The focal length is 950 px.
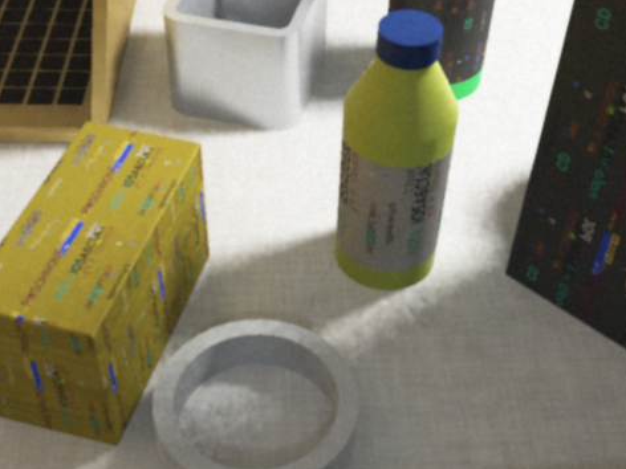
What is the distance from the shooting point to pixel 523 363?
482mm

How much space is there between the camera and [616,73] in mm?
409

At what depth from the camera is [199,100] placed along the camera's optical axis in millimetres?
610

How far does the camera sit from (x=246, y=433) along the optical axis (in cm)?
44.8

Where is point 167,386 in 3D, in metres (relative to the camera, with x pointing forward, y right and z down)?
(0.438, -0.067, 0.070)

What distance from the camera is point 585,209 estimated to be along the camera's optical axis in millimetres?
460

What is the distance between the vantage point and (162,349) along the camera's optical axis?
47.9 centimetres

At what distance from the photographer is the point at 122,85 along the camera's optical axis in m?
0.644

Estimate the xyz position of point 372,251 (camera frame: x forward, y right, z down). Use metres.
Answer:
(0.497, 0.031, 0.009)

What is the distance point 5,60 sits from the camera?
2.096ft

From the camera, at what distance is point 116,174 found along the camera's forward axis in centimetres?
45.5

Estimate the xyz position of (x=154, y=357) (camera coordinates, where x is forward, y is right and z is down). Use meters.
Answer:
(0.469, -0.079, 0.061)
